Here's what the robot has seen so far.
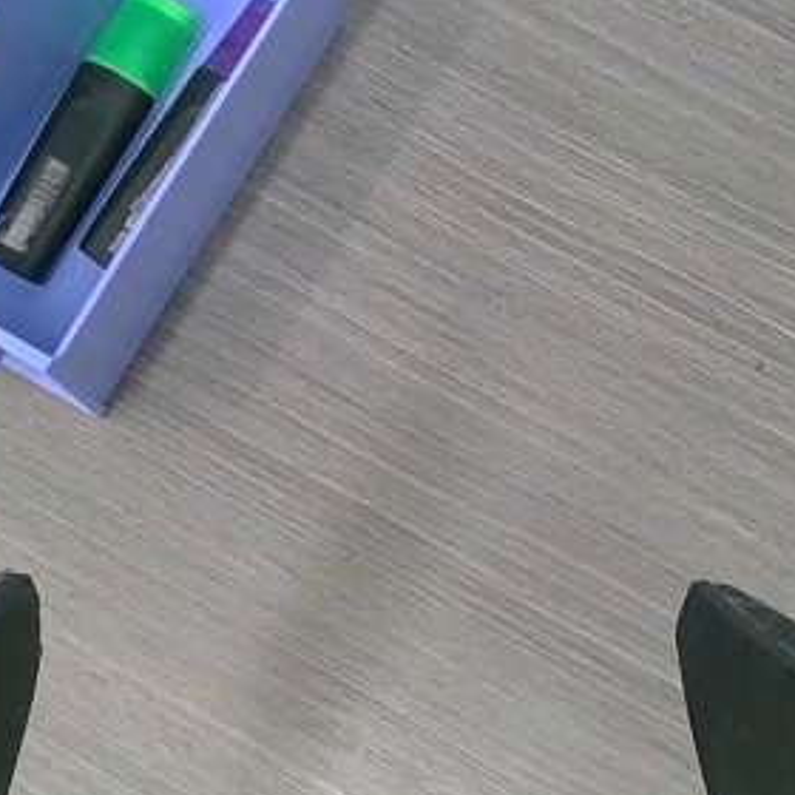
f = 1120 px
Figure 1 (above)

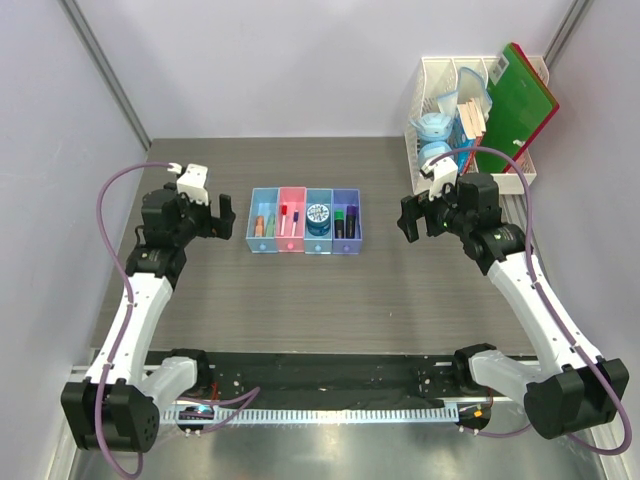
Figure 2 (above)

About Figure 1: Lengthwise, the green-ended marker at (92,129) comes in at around 11 centimeters.
